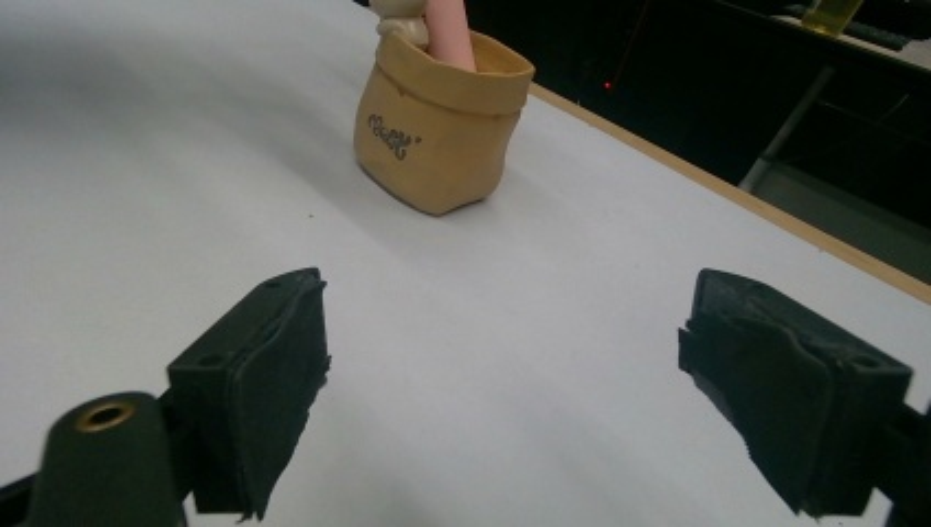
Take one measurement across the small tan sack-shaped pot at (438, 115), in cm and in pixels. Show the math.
Real size ~ 7.7 cm
Opposite edges: (365, 94), (509, 141)
Apparent size = sqrt((509 - 365)**2 + (141 - 94)**2) = 151 px
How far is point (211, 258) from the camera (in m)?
0.190
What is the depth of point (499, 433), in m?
0.158
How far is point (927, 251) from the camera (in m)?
1.290
